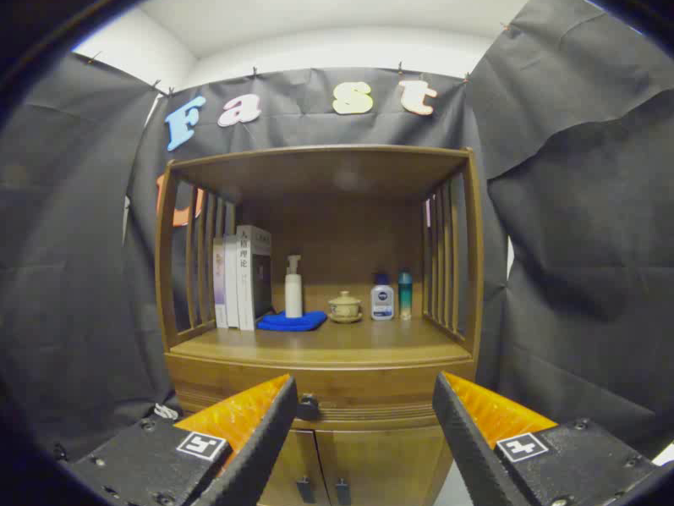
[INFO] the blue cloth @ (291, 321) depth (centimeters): 61.4
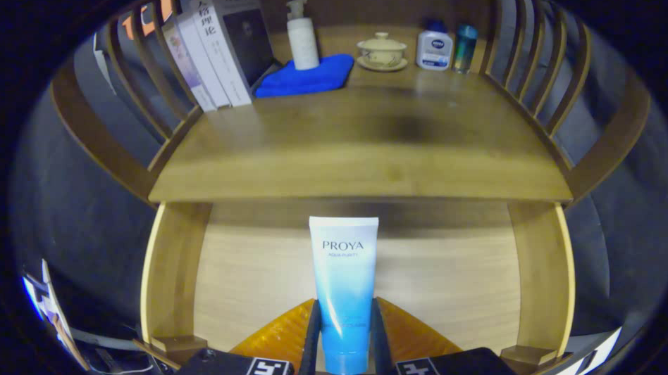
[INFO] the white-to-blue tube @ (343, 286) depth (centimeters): 11.0
